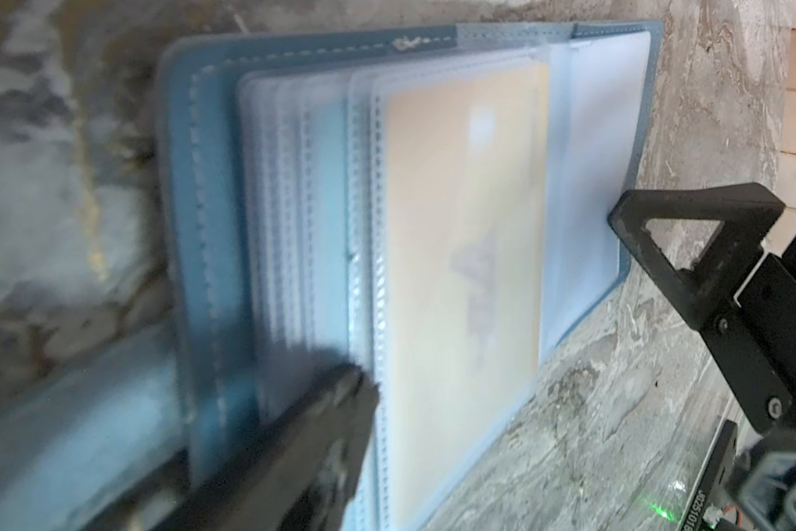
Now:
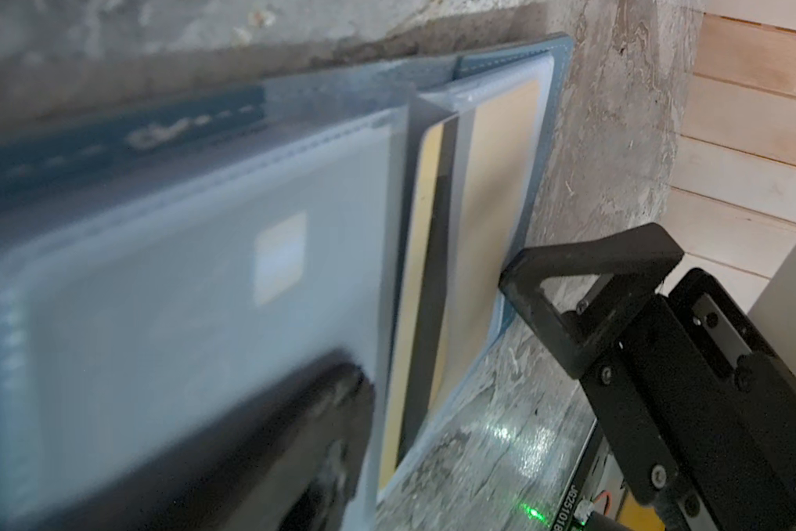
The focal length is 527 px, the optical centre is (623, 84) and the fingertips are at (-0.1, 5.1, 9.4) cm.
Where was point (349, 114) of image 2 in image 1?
[509, 48]
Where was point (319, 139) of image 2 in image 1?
[492, 55]
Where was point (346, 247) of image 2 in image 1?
[510, 136]
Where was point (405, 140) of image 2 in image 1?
[544, 72]
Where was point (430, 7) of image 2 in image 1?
out of view
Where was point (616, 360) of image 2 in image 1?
[733, 315]
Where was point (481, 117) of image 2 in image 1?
[592, 68]
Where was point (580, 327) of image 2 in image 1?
[692, 279]
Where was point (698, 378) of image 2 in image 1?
out of view
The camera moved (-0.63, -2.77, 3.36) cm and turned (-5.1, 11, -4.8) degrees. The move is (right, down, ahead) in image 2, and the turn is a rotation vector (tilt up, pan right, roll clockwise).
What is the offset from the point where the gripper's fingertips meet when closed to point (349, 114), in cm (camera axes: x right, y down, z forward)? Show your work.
Same point in image 1: (509, 48)
Lens distortion: small
With the camera's turn undone = (509, 48) rotated by (5.1, -11, 4.8) degrees = (401, -18)
Disparity in y = -18 - 114 = -132 px
Pixels from centre = -18 - 84 = -102 px
Depth = (focal length * move down - pixels from centre * move ahead) / disparity = (527 * (-2.77) - (-102) * 3.36) / (-132) = (-1459.79 - (-342.72)) / (-132) = -1117.07 / (-132) = 8.5 cm
Right of the camera = (x - centre x) * depth / focal length = (349 - 623) * 8.5 / 527 = -4.4 cm
Down from the camera = (y - centre y) * depth / focal length = (114 - 84) * 8.5 / 527 = 0.5 cm
Offset = (right, down, depth) - fingertips = (-4.4, 0.5, 8.5) - (-0.1, 5.1, 9.4) = (-4.3, -4.6, -0.9) cm
Would the fingertips close on that exact spot? no
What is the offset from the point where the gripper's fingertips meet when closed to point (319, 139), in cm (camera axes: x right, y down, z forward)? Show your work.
Same point in image 1: (492, 55)
Lens distortion: small
With the camera's turn undone = (492, 55) rotated by (5.1, -11, 4.8) degrees = (381, -13)
Disparity in y = -13 - 139 = -152 px
Pixels from centre = -13 - 84 = -97 px
Depth = (focal length * move down - pixels from centre * move ahead) / disparity = (527 * (-2.77) - (-97) * 3.36) / (-152) = (-1459.79 - (-325.92)) / (-152) = -1133.87 / (-152) = 7.5 cm
Right of the camera = (x - centre x) * depth / focal length = (319 - 623) * 7.5 / 527 = -4.3 cm
Down from the camera = (y - centre y) * depth / focal length = (139 - 84) * 7.5 / 527 = 0.8 cm
Offset = (right, down, depth) - fingertips = (-4.3, 0.8, 7.5) - (-0.1, 5.1, 9.4) = (-4.2, -4.3, -1.9) cm
Would the fingertips close on that exact spot? no
